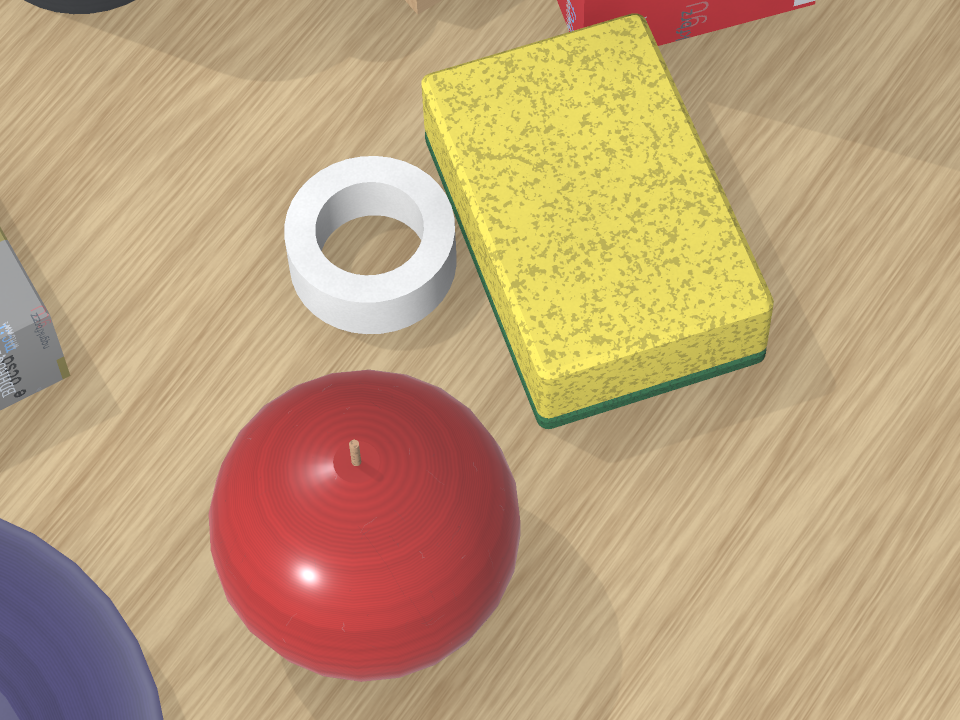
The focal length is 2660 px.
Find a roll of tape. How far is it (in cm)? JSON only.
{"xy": [368, 197], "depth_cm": 79.6}
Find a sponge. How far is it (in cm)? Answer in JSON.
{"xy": [595, 220], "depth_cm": 76.3}
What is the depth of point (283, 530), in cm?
67.9
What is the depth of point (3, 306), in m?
0.749
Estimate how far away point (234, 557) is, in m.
0.690
